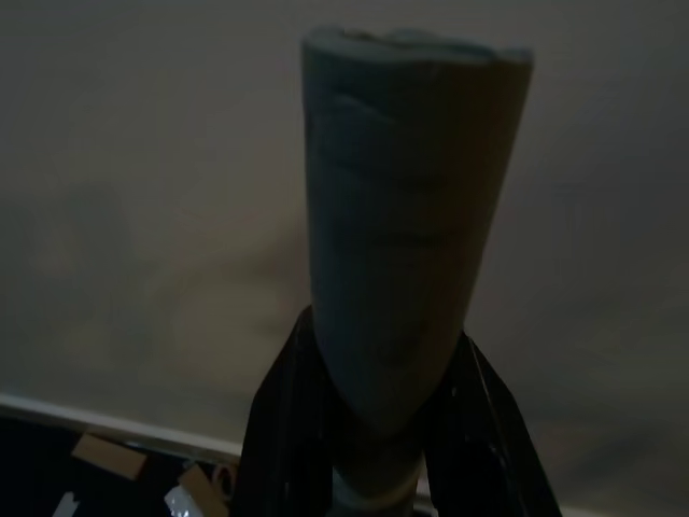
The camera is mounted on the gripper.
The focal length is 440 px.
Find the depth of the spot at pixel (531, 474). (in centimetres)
6.2
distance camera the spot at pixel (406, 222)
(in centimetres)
5.5
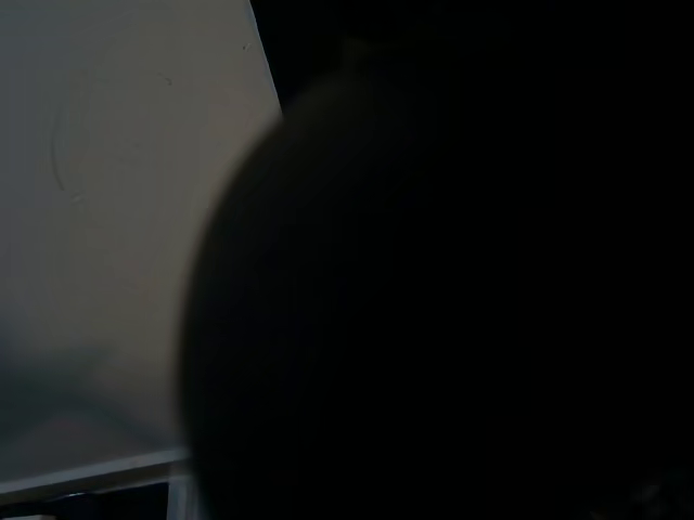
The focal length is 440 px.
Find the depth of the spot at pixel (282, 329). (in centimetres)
11.5
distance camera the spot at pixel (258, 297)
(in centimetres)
12.3
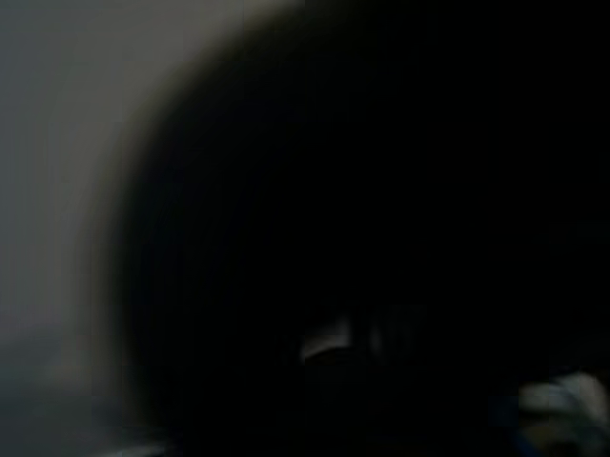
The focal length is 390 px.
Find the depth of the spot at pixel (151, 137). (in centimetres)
33.2
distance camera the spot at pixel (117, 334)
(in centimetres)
25.1
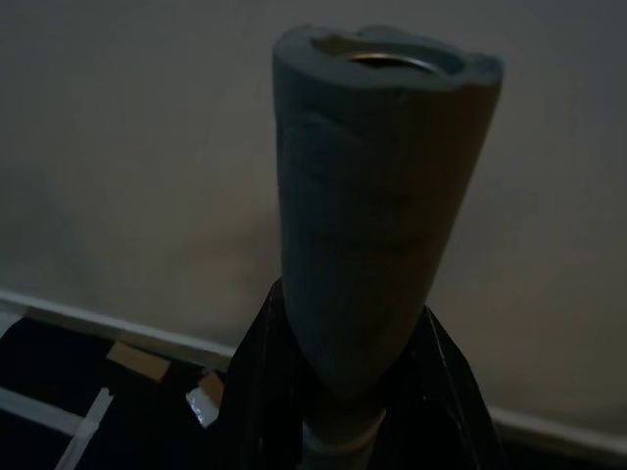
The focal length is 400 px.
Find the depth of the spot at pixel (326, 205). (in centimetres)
5.4
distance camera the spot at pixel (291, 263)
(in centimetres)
6.1
